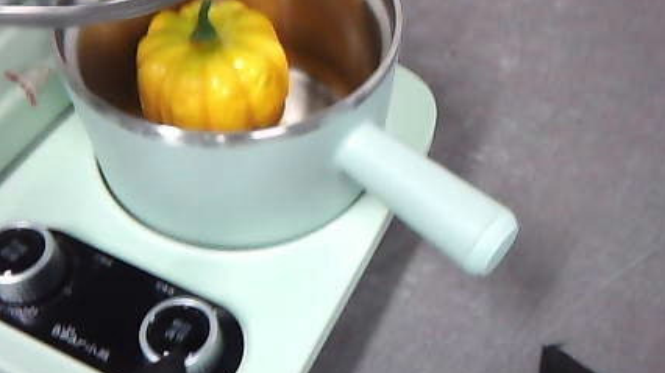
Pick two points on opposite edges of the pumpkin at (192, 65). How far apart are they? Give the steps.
Physical size ≈ 7.7 cm
Edges: (136, 65), (289, 65)
Apparent size = 289 - 136 = 153 px
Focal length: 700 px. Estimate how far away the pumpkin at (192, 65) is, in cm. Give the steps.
Depth = focal length * physical size / apparent size = 700 * 7.7 / 153 = 35.2 cm
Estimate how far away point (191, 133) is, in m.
0.277
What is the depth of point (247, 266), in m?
0.341
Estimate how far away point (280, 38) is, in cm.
39.0
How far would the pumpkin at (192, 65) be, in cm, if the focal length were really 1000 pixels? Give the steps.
Depth = focal length * physical size / apparent size = 1000 * 7.7 / 153 = 50.3 cm
